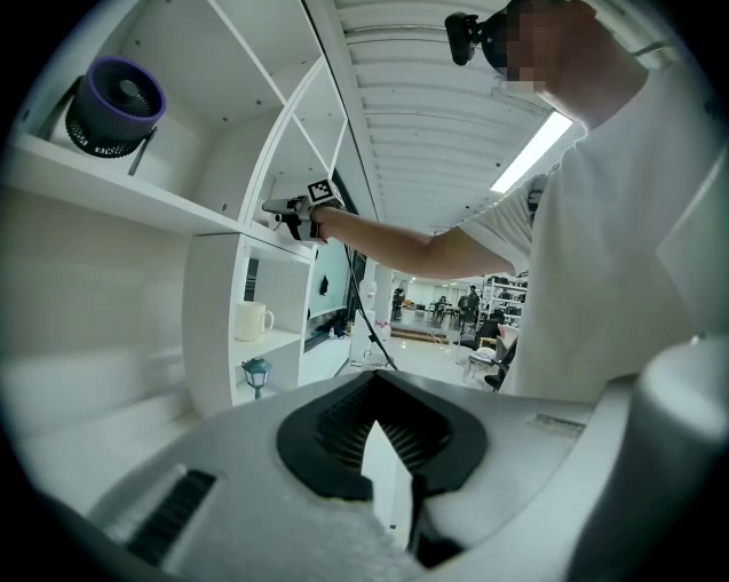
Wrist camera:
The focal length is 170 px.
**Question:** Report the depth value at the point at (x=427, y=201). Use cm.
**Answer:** 279.2

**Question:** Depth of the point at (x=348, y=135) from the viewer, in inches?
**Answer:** 54.7

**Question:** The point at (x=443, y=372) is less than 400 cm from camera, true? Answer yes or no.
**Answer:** yes

